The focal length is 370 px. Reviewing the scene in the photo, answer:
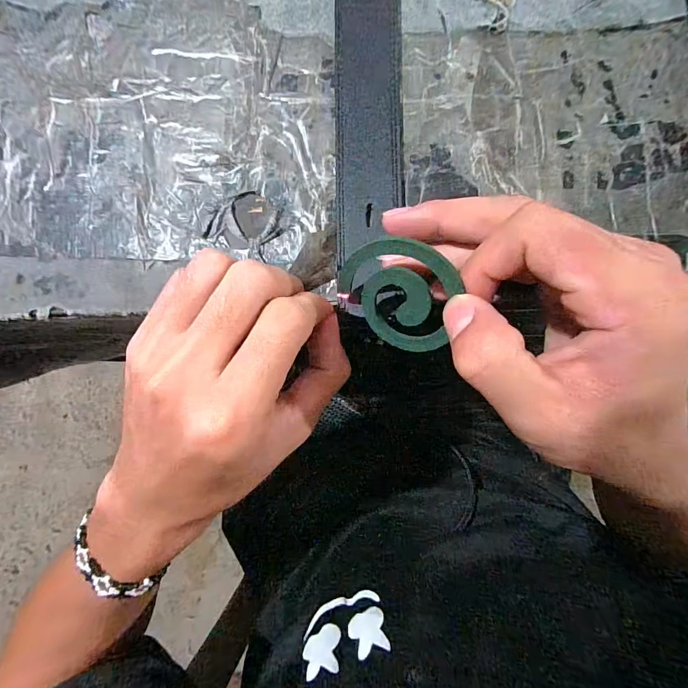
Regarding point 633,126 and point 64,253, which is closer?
point 633,126

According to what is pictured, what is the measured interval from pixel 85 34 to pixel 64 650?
358 mm

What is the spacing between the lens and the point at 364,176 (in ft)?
0.620

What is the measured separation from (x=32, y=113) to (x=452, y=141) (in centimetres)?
23.7

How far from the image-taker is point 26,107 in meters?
0.211

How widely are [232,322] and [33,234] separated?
161mm

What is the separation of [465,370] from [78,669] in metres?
0.284

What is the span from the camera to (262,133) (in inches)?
7.82

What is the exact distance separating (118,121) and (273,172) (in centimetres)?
9.6

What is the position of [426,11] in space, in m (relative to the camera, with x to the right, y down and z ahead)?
(0.044, -0.179, 0.198)

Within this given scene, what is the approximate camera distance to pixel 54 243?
204mm

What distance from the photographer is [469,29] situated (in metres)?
0.194

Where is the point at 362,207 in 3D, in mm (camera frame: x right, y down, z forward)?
(9, -70, 188)

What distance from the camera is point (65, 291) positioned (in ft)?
0.660

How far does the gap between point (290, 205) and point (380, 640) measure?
0.238 metres

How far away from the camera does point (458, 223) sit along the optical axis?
0.149 meters

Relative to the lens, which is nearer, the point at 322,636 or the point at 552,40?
the point at 552,40

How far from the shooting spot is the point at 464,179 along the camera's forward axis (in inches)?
7.42

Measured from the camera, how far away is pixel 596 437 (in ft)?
0.433

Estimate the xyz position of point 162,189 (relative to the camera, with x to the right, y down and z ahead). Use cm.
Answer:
(-9.9, -8.5, 20.2)
